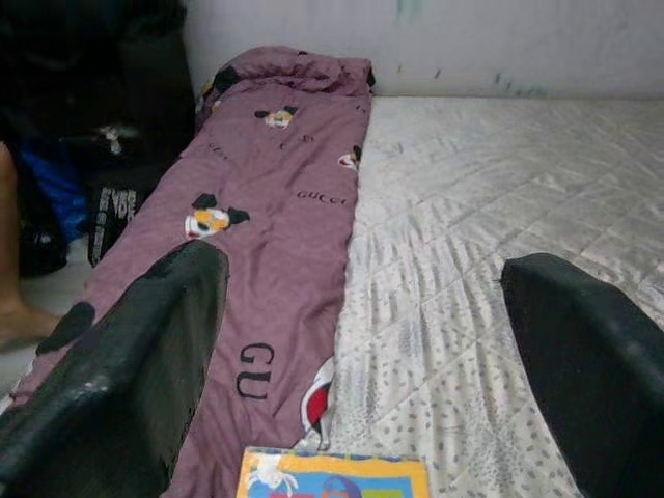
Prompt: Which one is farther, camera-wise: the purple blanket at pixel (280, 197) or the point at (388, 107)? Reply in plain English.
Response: In terms of distance to the camera, between the purple blanket at pixel (280, 197) and the point at (388, 107) the larger belongs to the point at (388, 107).

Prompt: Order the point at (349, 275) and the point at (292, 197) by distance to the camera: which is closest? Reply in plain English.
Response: Between the point at (349, 275) and the point at (292, 197), the lens is nearest to the point at (349, 275).

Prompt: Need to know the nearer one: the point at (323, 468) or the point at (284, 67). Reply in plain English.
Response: Comparing how far the point at (323, 468) and the point at (284, 67) are from the camera, the nearer is the point at (323, 468).

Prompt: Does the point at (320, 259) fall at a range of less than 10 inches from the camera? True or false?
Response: False

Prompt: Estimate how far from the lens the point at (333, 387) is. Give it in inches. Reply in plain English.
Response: The point at (333, 387) sits 19.6 inches from the camera.

